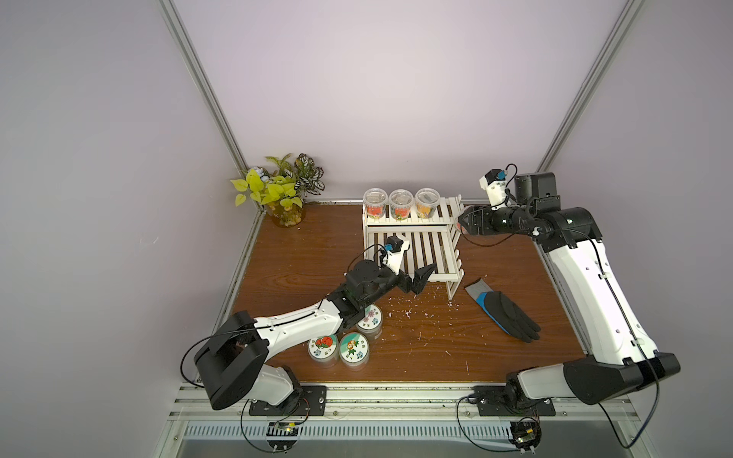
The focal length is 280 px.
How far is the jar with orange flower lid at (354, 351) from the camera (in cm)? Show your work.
Real span ≈ 8.5 cm
Endpoints: (339, 351), (370, 351)
Apparent span = 370 - 339 = 31 px
Distance = focal length × real span / apparent span = 280 × 8.5 / 31 = 76.8 cm
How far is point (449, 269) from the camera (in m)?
0.867
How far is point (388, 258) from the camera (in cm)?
64.7
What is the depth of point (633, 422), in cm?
72.1
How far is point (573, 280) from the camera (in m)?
0.447
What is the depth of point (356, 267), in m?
0.602
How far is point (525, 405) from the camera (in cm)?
67.6
